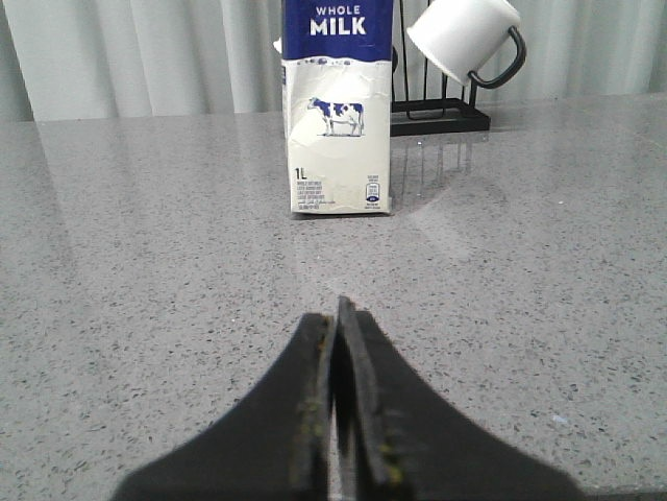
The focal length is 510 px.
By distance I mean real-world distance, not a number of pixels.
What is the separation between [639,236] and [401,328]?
0.189 meters

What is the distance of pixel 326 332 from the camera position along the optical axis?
10.6 centimetres

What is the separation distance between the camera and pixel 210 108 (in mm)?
761

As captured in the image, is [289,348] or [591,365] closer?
[289,348]

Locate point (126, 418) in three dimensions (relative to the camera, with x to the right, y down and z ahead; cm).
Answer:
(-8.4, 7.7, 20.9)

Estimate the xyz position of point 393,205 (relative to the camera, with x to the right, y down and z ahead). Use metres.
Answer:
(0.047, -0.018, 0.403)

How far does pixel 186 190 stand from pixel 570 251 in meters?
0.314

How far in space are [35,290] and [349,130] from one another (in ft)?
0.719

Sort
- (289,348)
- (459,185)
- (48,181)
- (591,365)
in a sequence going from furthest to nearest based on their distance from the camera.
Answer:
(48,181)
(459,185)
(591,365)
(289,348)

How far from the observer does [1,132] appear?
691mm

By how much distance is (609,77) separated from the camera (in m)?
0.776

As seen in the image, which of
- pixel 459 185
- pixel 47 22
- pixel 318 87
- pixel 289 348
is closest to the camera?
pixel 289 348

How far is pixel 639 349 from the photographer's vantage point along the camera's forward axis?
23.5 centimetres

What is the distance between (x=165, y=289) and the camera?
0.299 m

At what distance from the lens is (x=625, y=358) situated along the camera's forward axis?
0.229m

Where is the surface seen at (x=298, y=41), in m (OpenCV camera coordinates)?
(-0.023, -0.121, 0.333)

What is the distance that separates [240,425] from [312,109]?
299 millimetres

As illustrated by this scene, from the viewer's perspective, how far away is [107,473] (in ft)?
0.607

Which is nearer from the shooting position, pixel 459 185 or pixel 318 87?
pixel 318 87

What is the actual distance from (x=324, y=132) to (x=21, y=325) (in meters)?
0.214

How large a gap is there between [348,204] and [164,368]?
18.5 cm

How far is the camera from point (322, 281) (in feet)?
0.987

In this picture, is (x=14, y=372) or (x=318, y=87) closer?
(x=14, y=372)
